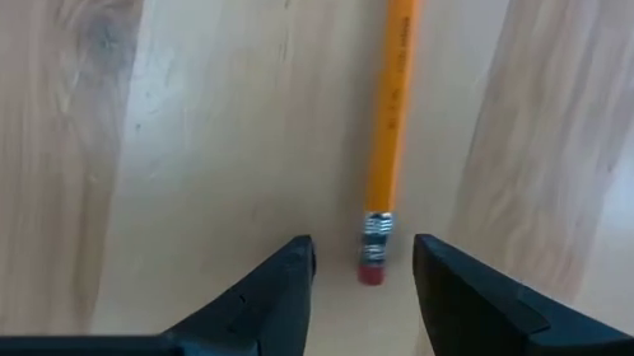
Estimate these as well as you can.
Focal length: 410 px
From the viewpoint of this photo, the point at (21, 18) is 9.1 centimetres away.
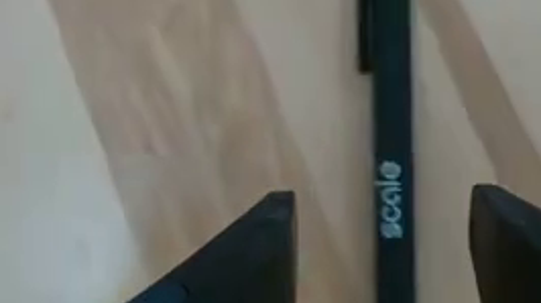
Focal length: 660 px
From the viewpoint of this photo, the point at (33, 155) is 17.3 centimetres away.
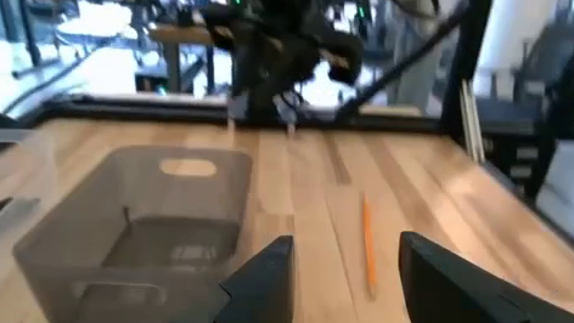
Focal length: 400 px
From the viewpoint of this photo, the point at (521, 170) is 65.6 centimetres away.
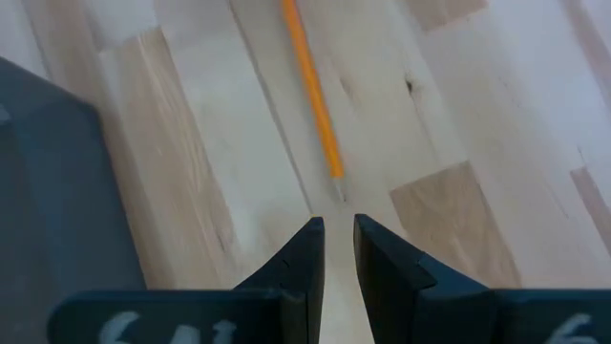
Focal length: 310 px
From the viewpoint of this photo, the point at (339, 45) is 17.7 centimetres away.
